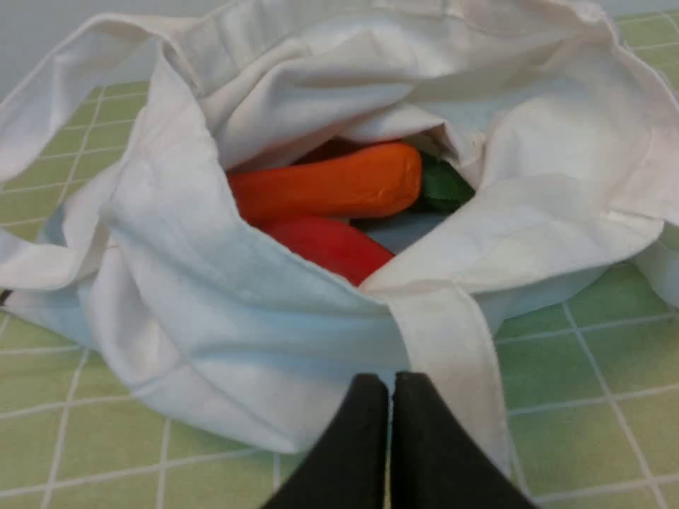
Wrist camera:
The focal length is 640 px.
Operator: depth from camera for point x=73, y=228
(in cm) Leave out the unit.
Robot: 29.6
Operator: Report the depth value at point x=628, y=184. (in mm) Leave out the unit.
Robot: 258
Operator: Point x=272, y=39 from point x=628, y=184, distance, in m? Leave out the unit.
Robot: 0.172
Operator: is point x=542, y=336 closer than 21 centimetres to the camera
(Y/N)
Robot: N
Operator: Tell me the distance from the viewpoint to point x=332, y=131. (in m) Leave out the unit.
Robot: 0.317
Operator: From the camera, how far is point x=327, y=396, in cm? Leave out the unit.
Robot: 23.9
